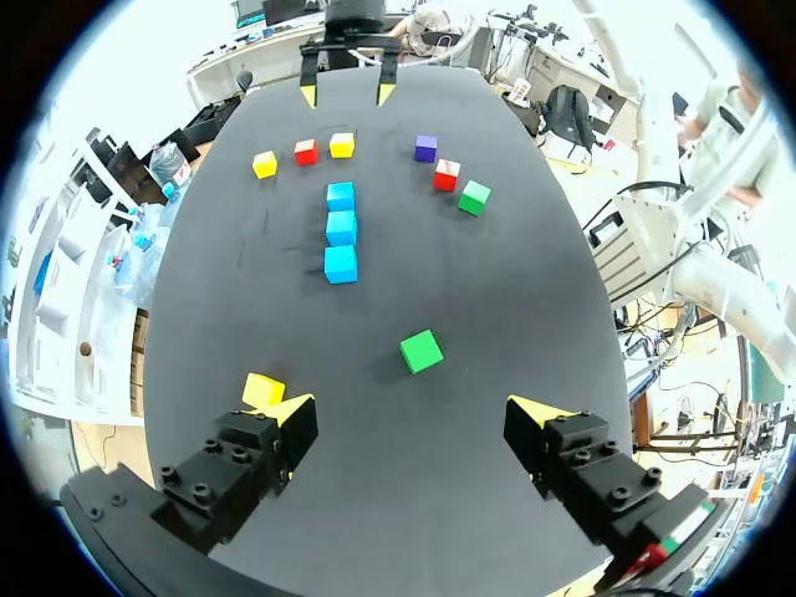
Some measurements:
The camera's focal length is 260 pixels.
Were the small green cube located at (421,351) swapped with the yellow cube located at (264,164), would the small green cube located at (421,351) move toward the right side of the frame?
no
To tow the yellow cube located at (264,164) toward the nearer side edge of the picture, do you pull it right?
no
Scanning this photo from bottom to top, which do you reach first, the yellow cube located at (264,164) or the straddled blue cube located at (341,258)?
the straddled blue cube
